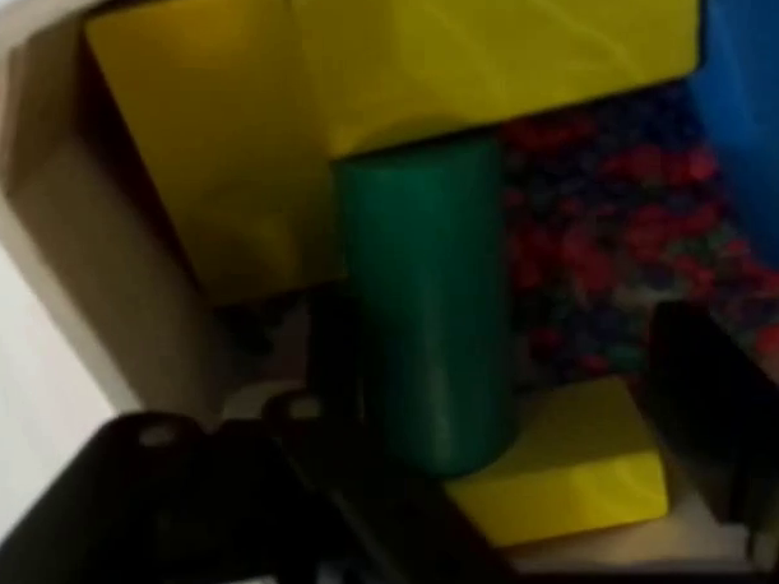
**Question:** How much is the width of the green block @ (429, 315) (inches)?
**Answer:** approx. 1.0 in

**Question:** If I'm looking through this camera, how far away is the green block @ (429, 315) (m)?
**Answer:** approx. 0.159 m

